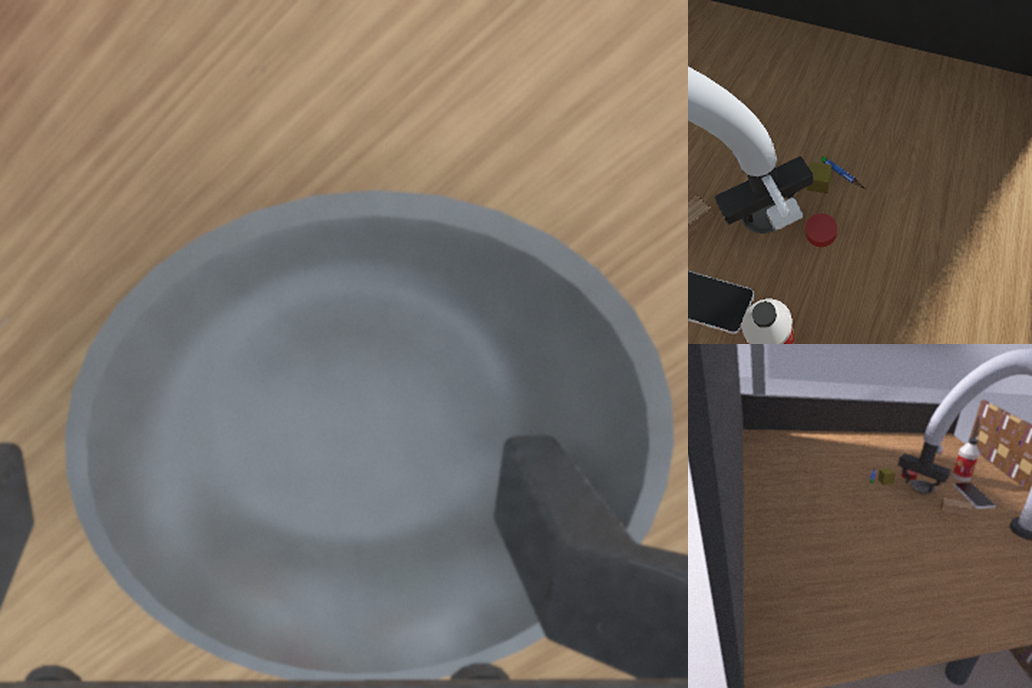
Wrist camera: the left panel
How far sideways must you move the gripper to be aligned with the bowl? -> right: 1.5 cm
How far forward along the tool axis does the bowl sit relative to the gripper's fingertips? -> roughly 0.9 cm
